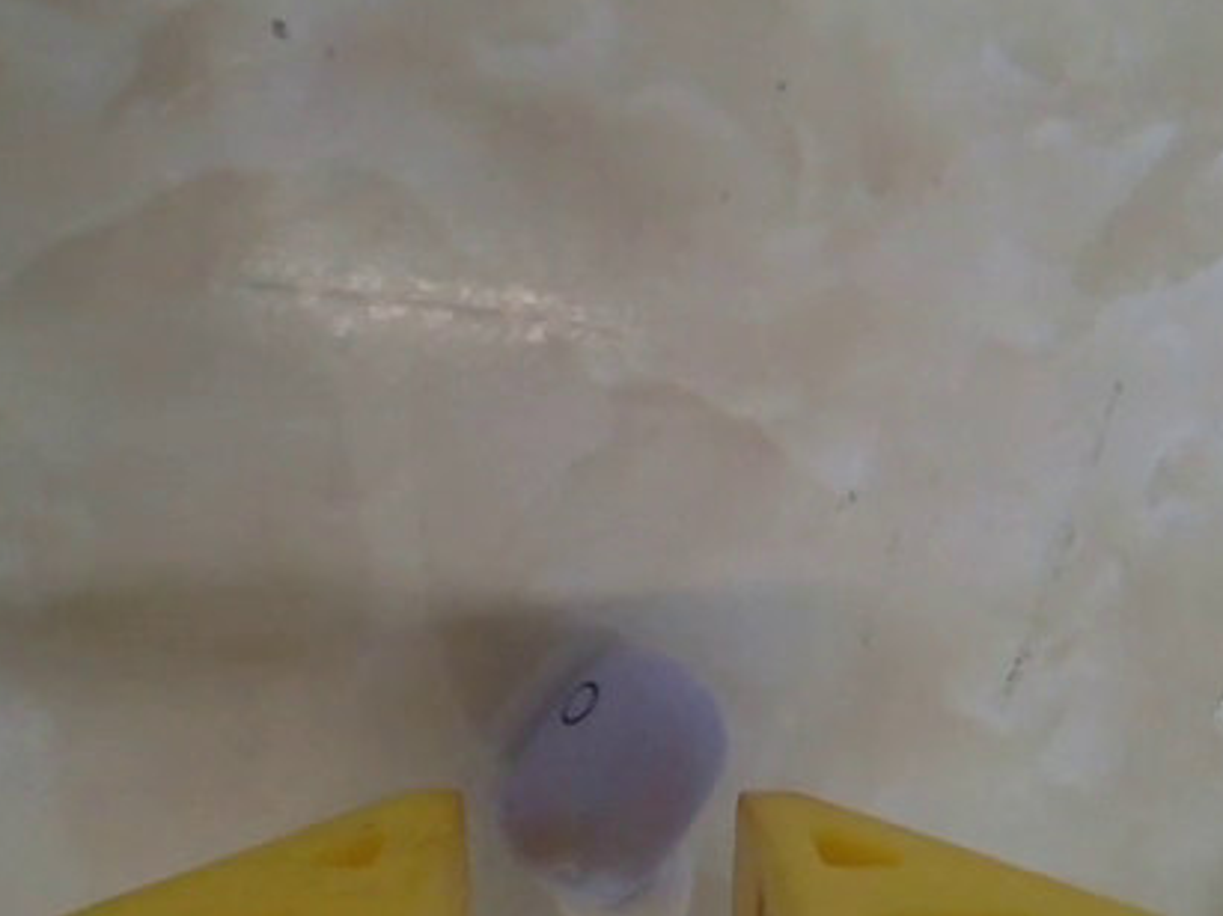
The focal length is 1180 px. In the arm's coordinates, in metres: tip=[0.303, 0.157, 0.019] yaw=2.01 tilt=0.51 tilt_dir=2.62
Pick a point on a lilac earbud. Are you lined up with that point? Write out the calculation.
Lilac earbud: pixel (611, 774)
Spot straight below the gripper: (600, 846)
Offset right in the image ≈ 0.001 m
Offset up in the image ≈ 0.005 m
Image right, in the arm's axes = (cos(yaw), sin(yaw)) = (cos(2.01), sin(2.01)) = (-0.425, 0.905)
Image up, in the arm's axes = (-sin(yaw), cos(yaw)) = (-0.905, -0.425)
Move = offset right × image right + offset up × image up = 0.001 × (-0.425, 0.905) + 0.005 × (-0.905, -0.425) = (-0.005, -0.001) m
Goal = tip + move = (0.303, 0.157) + (-0.005, -0.001) = (0.298, 0.156) m
Distance to move = √((-0.005)² + (-0.001)²) = 0.005 m
Lined up (within 0.02 m)? 0.005 < 0.02, so yes
